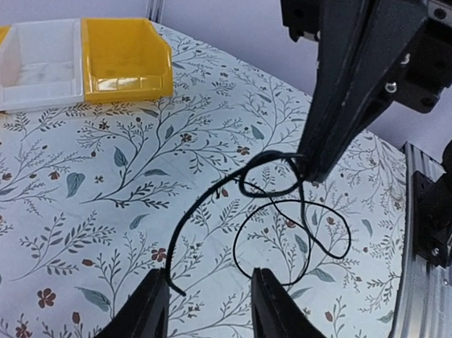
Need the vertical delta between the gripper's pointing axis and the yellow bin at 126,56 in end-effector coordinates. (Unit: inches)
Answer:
1.0 inches up
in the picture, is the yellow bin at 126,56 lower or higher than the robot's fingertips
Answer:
higher
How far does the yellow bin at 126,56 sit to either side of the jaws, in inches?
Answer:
5.9 inches left
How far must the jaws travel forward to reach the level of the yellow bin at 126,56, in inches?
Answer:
approximately 16.6 inches
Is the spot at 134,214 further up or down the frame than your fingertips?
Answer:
up
